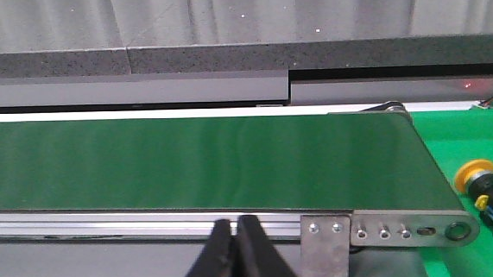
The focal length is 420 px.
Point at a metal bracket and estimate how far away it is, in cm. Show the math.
Position in the image: (325, 248)
Edge pixels: (300, 252), (349, 252)
Span in the image = 349 - 300 = 49 px
Physical span: about 3.4 cm
Depth = focal length * physical span / span in the image = 420 * 3.4 / 49 = 29.1 cm
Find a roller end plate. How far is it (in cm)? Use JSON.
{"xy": [417, 233], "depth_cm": 28.6}
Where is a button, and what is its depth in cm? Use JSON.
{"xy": [482, 189], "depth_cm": 36.7}
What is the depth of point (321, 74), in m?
0.605
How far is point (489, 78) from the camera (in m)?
0.573
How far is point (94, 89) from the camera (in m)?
0.624
